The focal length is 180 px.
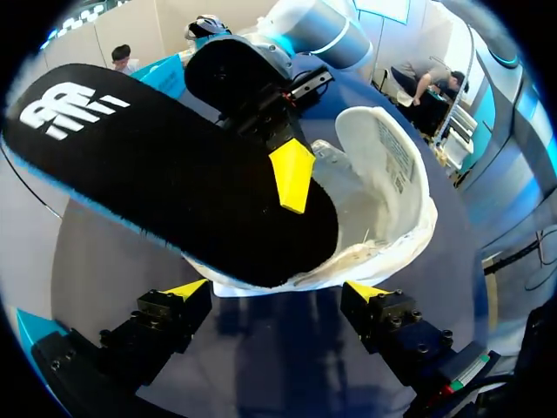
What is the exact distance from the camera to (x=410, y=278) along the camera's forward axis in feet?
0.602

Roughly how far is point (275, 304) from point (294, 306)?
0.068 ft

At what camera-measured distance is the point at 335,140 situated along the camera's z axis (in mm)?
300

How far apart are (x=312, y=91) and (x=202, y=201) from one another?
0.129 m

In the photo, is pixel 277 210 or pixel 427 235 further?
pixel 427 235

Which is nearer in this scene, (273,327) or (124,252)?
(273,327)

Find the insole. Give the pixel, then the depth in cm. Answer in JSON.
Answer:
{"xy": [164, 173], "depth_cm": 5.6}

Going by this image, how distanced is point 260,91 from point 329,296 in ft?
0.699

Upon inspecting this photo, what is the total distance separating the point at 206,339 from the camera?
0.157 meters

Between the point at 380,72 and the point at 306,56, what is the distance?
4.208 feet

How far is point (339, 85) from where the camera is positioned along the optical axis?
438mm

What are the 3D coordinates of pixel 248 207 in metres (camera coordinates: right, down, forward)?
(-0.013, -0.003, 0.083)

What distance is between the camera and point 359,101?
1.272 feet

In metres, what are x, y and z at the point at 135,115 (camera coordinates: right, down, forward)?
(-0.053, -0.037, 0.046)

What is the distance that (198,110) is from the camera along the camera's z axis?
36.9cm

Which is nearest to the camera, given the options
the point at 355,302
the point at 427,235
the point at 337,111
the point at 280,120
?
the point at 355,302

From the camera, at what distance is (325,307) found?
6.92 inches

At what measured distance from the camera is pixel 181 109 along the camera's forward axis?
6.3 centimetres
